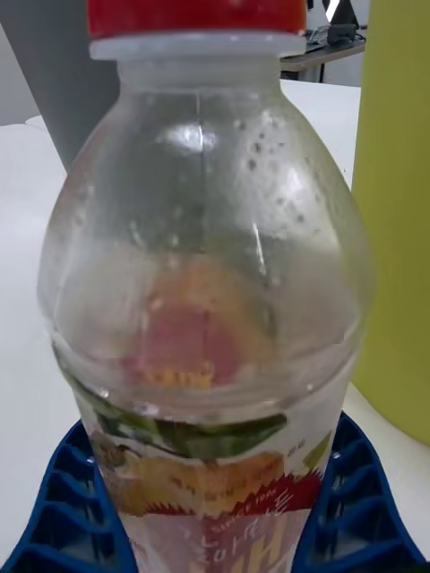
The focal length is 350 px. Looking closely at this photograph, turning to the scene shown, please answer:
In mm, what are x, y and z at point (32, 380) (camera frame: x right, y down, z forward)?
(-124, 64, 243)

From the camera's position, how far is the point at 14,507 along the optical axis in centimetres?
17.7

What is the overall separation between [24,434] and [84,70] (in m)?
0.24

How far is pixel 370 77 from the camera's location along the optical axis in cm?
13.5

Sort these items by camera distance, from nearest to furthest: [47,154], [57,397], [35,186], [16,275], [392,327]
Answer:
[392,327] < [57,397] < [16,275] < [35,186] < [47,154]

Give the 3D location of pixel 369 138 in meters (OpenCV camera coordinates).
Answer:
(0.065, -0.062, 0.144)

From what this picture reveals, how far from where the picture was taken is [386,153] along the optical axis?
0.13 meters

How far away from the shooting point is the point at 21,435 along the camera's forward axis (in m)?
0.21

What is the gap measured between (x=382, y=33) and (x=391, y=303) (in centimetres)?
10.6

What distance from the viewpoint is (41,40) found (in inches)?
9.18

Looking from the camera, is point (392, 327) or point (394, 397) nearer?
point (392, 327)

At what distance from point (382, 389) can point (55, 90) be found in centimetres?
30.2

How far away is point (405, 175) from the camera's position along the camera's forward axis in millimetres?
129

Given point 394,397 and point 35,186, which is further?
point 35,186

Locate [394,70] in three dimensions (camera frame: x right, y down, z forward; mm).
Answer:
(63, -75, 119)

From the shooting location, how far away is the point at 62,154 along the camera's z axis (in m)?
0.32

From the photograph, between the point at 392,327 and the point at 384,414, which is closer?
the point at 392,327

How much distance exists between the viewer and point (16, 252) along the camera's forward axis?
0.38 meters

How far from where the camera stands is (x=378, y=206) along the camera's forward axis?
0.486 feet

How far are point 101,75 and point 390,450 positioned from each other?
0.978 ft

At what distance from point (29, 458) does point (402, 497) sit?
0.20 metres

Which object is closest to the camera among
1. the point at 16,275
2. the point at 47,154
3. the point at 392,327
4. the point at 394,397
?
the point at 392,327
